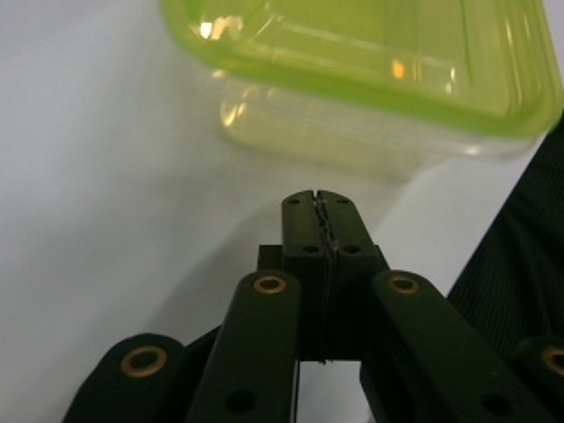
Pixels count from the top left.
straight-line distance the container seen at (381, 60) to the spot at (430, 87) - 1.0 in
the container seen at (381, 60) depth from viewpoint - 6.8 in
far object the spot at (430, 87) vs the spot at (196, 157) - the spot at (430, 87)
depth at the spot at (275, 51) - 6.4 in
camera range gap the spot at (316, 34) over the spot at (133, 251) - 2.0 in
